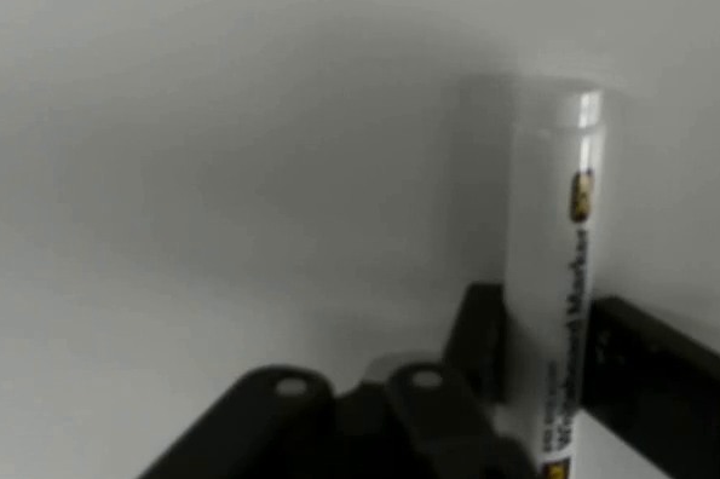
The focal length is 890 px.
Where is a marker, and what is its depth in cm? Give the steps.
Location: (557, 137)
Opposite edges: (504, 288), (591, 295)
Apparent size = sqrt((591 - 504)**2 + (295 - 288)**2) = 87 px
Real size ~ 1.5 cm
Depth = focal length * real size / apparent size = 890 * 1.5 / 87 = 15.3 cm
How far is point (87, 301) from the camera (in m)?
0.188
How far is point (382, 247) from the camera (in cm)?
17.2
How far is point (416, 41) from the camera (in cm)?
15.5
